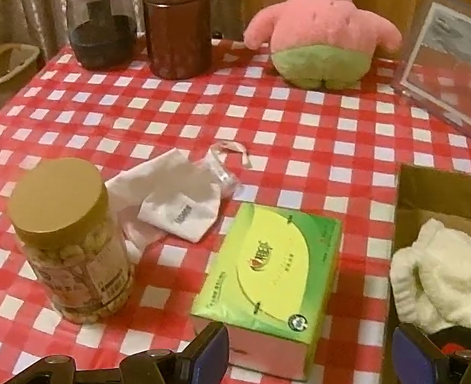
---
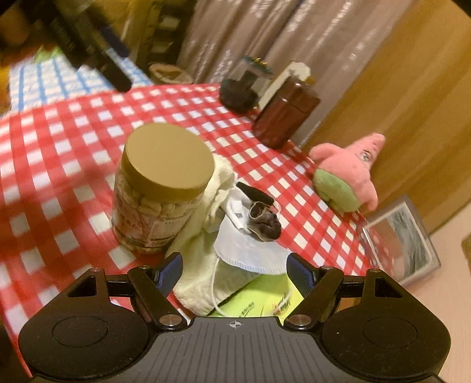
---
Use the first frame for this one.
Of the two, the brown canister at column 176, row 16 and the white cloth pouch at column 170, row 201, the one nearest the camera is the white cloth pouch.
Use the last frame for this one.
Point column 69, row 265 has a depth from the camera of 0.189 m.
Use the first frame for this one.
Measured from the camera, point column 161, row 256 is 0.483 m away.
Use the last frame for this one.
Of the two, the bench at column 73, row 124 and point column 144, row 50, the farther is point column 144, row 50.
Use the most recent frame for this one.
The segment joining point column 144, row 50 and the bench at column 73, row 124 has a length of 1.933 m.
